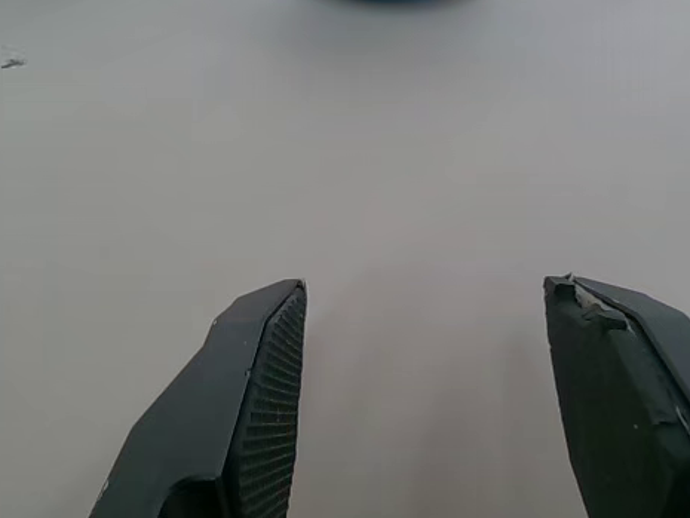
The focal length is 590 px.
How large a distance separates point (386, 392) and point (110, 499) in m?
0.058

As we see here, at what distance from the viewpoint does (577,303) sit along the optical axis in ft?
0.294

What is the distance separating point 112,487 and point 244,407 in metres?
0.015

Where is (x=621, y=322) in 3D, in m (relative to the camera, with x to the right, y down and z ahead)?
(0.036, 0.008, 0.074)

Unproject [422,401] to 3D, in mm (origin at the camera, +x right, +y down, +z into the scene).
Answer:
(14, 26, 106)

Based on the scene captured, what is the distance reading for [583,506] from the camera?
87 millimetres

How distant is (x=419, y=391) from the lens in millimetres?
108

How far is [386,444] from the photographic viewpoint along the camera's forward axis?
101 mm

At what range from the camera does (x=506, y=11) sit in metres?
0.270

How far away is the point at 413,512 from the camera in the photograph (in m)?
0.091

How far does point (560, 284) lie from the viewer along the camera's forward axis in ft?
0.310

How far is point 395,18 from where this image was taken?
263mm

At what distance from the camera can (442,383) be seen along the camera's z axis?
0.108 metres

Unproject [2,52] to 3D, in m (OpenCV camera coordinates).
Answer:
(-0.142, -0.086, 0.245)
